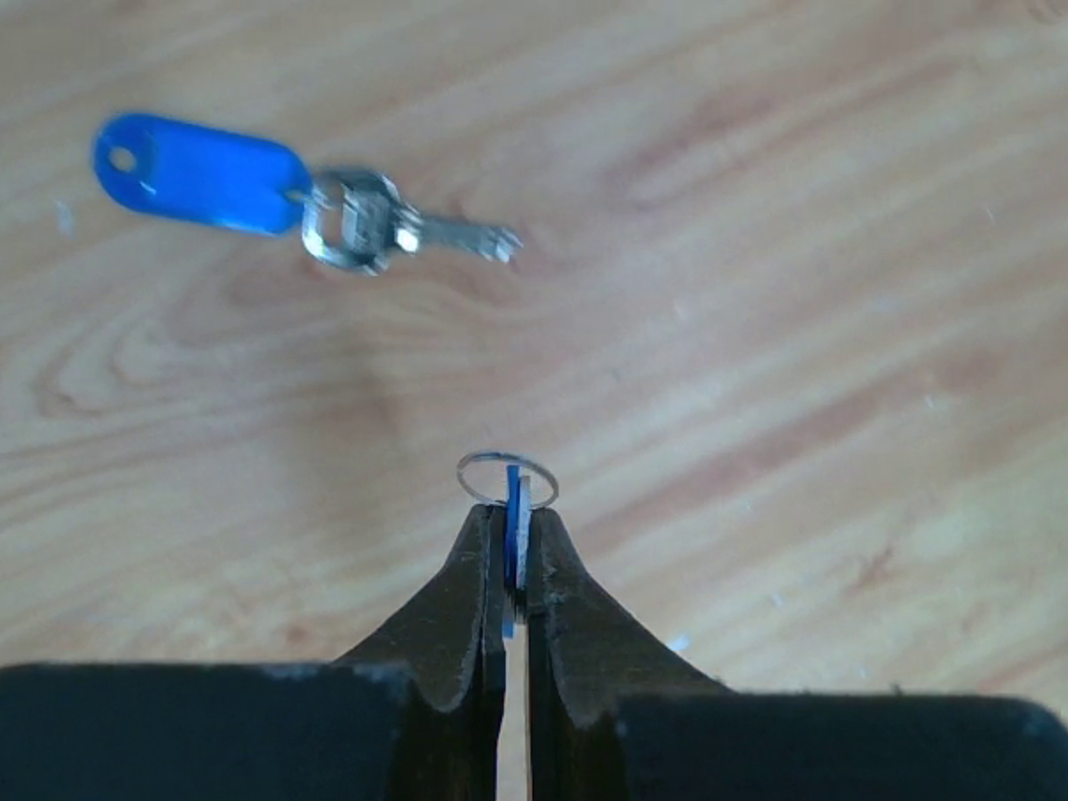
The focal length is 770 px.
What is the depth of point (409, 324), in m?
0.20
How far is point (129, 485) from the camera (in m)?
0.20
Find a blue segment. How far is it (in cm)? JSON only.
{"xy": [204, 175], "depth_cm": 17.8}
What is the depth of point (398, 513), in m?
0.22
